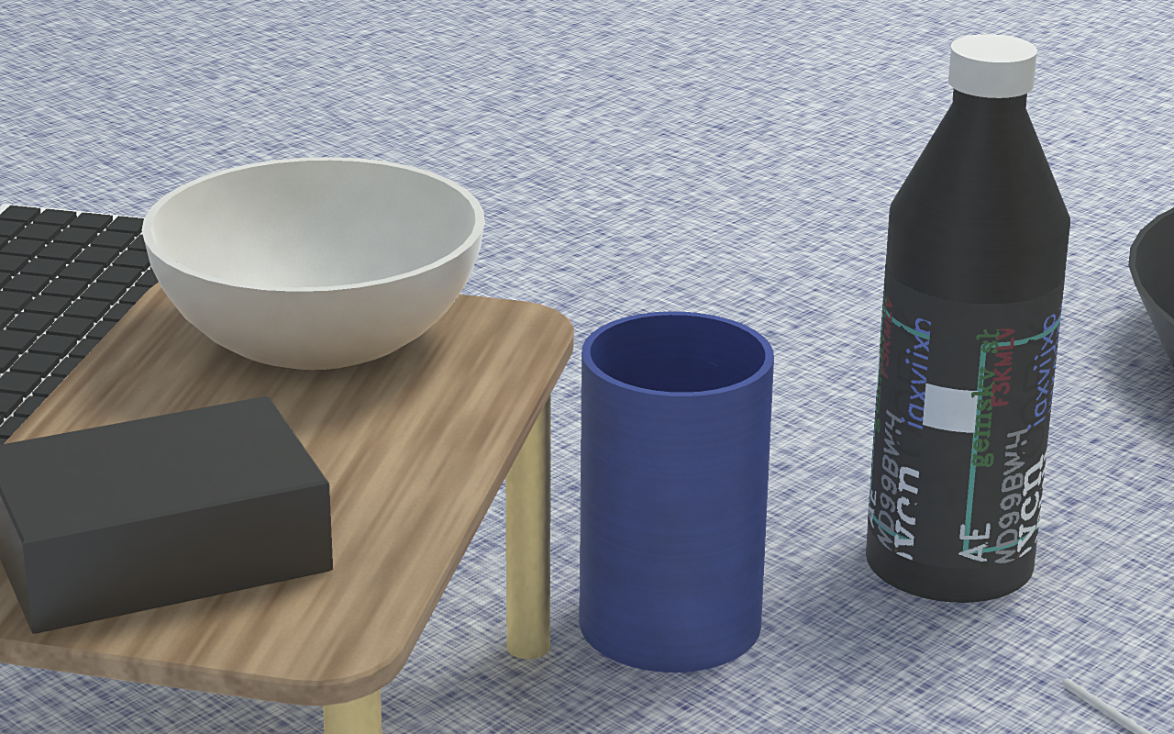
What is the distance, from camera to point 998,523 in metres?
0.912

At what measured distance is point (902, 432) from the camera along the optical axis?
2.973ft

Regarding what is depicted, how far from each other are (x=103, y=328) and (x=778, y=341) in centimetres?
30.5

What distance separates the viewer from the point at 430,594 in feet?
2.256

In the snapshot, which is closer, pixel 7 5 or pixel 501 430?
pixel 501 430

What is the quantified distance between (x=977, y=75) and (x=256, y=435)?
0.298 metres

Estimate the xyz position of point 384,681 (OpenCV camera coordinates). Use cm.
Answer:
(-5.4, 8.4, 65.7)

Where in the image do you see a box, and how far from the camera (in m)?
[160, 513], 0.667 m

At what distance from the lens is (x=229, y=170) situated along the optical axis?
852mm

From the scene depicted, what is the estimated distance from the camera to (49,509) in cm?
66.8

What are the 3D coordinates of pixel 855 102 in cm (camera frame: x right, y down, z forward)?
(15.4, -15.2, 140.8)

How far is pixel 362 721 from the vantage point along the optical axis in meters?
0.671

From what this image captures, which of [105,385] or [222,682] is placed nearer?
[222,682]

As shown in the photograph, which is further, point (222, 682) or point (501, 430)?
point (501, 430)

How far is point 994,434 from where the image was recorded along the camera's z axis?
894 millimetres

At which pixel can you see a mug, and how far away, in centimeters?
(673, 489), 84.8 centimeters

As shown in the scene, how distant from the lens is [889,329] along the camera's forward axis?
900mm

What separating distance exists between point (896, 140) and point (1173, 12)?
0.305 m

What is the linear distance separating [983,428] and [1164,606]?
4.13 inches
